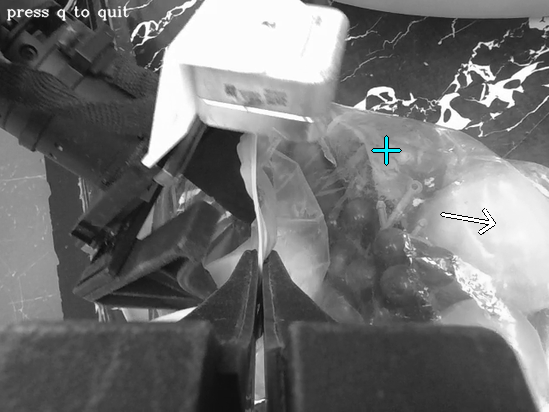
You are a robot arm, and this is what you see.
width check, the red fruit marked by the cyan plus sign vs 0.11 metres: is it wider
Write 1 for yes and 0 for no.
0

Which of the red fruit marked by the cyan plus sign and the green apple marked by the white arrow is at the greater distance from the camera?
The red fruit.

